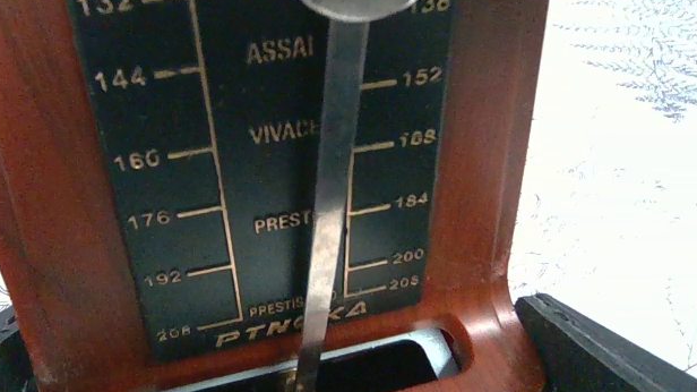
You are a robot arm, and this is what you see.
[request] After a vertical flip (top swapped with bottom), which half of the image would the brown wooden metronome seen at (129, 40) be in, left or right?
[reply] Left
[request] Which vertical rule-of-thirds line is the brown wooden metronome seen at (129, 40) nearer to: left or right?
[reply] Left
